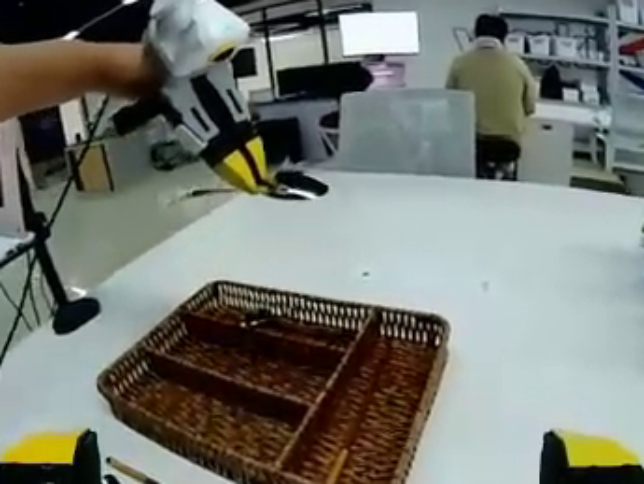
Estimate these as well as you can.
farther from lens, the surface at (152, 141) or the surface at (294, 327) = The surface at (152, 141).
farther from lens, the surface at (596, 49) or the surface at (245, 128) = The surface at (596, 49).
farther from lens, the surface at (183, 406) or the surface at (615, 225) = The surface at (615, 225).
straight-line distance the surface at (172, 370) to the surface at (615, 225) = 0.98 m.
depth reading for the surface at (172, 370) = 0.44 m.
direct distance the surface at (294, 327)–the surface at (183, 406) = 0.18 m.
